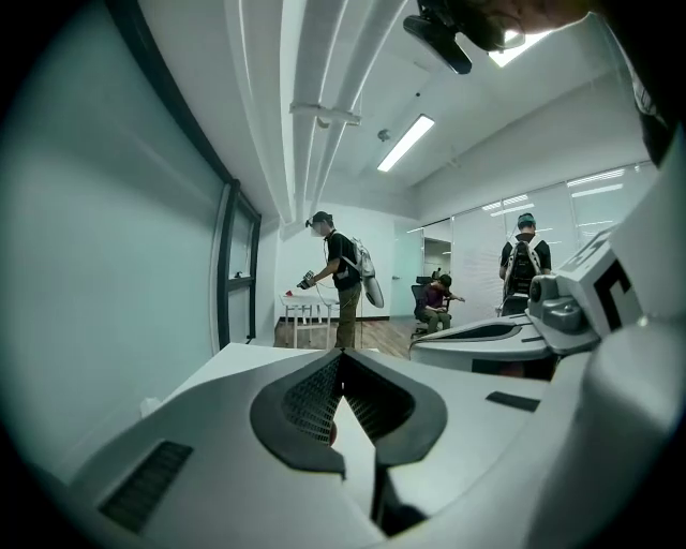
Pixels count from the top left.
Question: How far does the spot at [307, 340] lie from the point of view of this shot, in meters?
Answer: 2.470 m

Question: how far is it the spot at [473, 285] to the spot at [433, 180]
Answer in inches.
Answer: 100.6 in

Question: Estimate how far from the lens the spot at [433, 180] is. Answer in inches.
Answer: 128.4 in

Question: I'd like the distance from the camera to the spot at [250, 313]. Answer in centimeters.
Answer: 209.6 cm

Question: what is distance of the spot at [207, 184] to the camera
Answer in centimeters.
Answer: 82.5 cm

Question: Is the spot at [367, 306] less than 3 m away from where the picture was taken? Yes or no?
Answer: no

